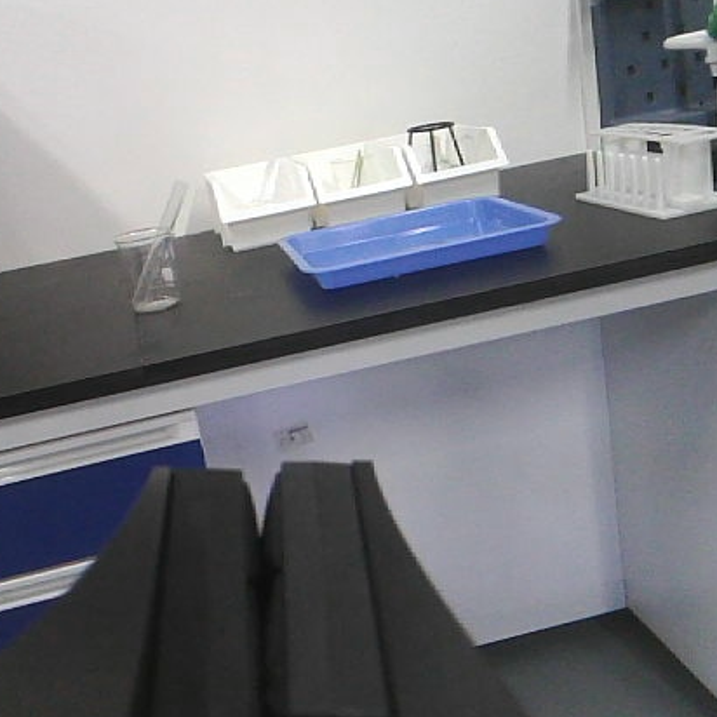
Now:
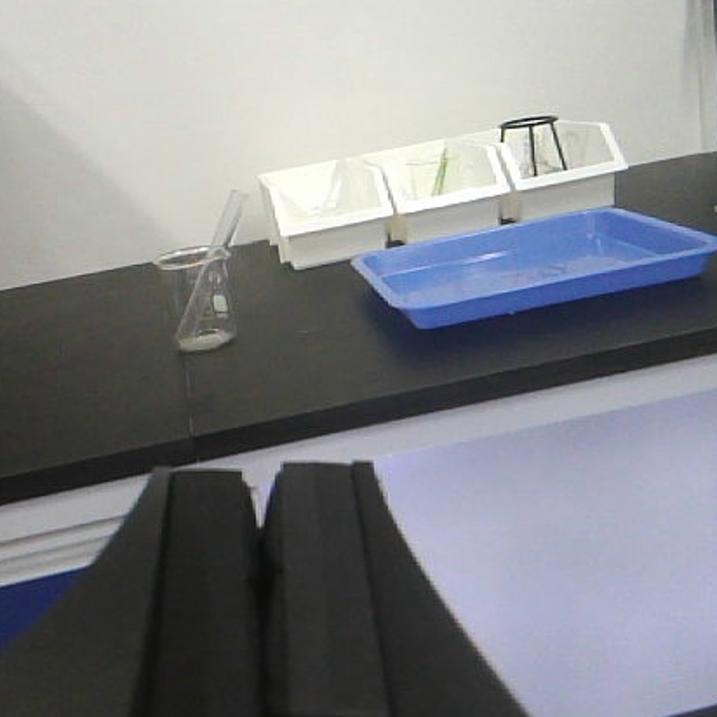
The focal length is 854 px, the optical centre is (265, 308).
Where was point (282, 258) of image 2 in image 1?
[224, 243]
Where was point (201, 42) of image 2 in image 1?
[153, 59]
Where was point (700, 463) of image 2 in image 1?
[573, 409]
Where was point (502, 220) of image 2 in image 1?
[407, 207]
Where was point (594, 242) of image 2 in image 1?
[475, 224]
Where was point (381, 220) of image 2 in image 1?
[307, 208]
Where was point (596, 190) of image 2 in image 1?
[483, 182]
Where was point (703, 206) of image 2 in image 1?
[568, 194]
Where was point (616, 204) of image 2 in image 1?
[500, 194]
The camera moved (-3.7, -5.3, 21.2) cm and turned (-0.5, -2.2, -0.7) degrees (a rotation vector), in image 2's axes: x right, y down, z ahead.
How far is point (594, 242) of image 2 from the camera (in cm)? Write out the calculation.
Same point in image 1: (475, 224)
Lens distortion: small
Corrected for the turn = (475, 224) rotated by (0.5, 2.2, 0.7) degrees = (511, 218)
Parallax in x = 511 - 594 = -83 px
Pixels from centre = 511 - 265 = 246 px
Depth = (focal length * move right - pixels from centre * move ahead) / parallax = (854 * (-3.7) - 246 * 21.2) / (-83) = (-3159.8 - 5215.2) / (-83) = -8375 / (-83) = 100.9 cm
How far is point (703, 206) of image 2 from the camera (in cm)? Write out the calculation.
Same point in image 1: (568, 194)
Lens distortion: small
Corrected for the turn = (568, 194) rotated by (0.5, 2.2, 0.7) degrees = (607, 189)
Parallax in x = 607 - 703 = -96 px
Pixels from centre = 607 - 265 = 342 px
Depth = (focal length * move right - pixels from centre * move ahead) / parallax = (854 * (-3.7) - 342 * 21.2) / (-96) = (-3159.8 - 7250.4) / (-96) = -10410.2 / (-96) = 108.4 cm
